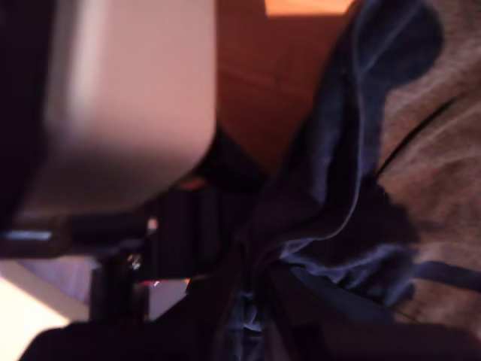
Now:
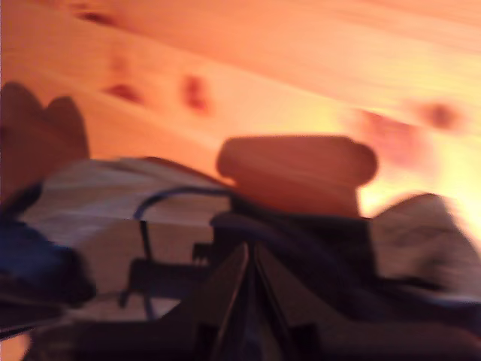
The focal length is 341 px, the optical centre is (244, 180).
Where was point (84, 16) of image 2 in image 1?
out of view
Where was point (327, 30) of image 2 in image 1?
out of view
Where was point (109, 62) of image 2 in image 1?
out of view
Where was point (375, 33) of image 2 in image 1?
out of view
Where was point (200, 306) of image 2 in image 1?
on the gripper
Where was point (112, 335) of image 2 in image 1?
on the gripper
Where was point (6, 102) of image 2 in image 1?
out of view
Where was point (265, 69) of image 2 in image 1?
out of view
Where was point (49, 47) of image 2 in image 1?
out of view
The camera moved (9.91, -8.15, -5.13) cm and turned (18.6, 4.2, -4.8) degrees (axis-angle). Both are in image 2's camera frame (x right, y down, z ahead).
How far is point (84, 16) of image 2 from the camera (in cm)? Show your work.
Match in image 1: out of view, so can't triangulate
Estimated depth ≈ 27.2 cm
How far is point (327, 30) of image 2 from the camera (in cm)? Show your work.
Match in image 1: out of view, so can't triangulate
Estimated depth ≈ 21.1 cm
